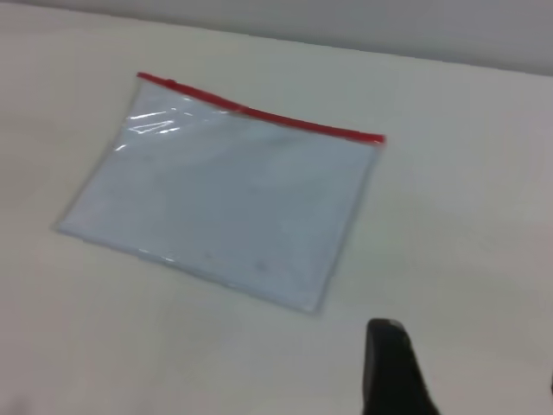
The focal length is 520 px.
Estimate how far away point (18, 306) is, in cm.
54.1
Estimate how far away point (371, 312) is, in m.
0.494
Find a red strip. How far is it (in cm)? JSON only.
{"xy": [356, 136], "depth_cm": 61.0}
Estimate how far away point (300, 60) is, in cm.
69.4
